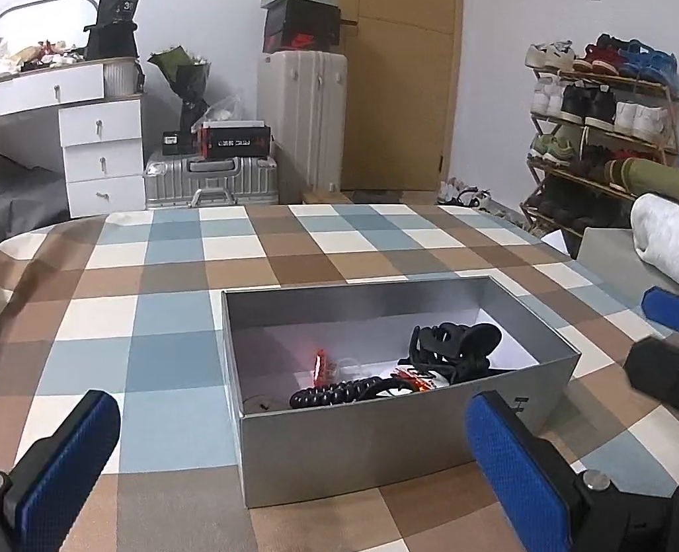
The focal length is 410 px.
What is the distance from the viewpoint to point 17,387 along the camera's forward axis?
199 millimetres

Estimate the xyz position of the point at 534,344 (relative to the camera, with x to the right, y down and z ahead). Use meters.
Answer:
(0.120, 0.041, 0.227)

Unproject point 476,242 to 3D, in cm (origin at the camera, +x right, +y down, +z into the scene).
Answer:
(18.7, -4.5, 53.1)

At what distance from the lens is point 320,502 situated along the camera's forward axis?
17.5cm

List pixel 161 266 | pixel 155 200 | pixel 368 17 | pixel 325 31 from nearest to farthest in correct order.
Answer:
pixel 161 266
pixel 155 200
pixel 325 31
pixel 368 17

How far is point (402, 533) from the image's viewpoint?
0.532 feet

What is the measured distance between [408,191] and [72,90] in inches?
75.06

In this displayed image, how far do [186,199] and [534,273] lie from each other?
1.189 meters

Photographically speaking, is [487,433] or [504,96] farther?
[504,96]

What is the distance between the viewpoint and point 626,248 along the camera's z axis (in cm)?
43.9

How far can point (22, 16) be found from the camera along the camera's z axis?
1.173 metres

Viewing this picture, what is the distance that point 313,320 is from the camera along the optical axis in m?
0.246

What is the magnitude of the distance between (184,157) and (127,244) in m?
1.054

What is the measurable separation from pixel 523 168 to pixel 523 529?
2131mm

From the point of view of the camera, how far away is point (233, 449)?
19.7 centimetres

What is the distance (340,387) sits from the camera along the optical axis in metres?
0.205

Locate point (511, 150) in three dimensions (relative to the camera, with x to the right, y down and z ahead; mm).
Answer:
(928, -660, 1963)

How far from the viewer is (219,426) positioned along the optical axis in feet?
0.691

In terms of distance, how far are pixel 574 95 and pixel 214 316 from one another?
60.24 inches

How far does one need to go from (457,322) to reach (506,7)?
2.232m

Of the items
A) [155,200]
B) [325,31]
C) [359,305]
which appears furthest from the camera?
[325,31]

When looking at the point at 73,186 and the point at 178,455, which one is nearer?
the point at 178,455

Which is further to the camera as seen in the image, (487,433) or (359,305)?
(359,305)
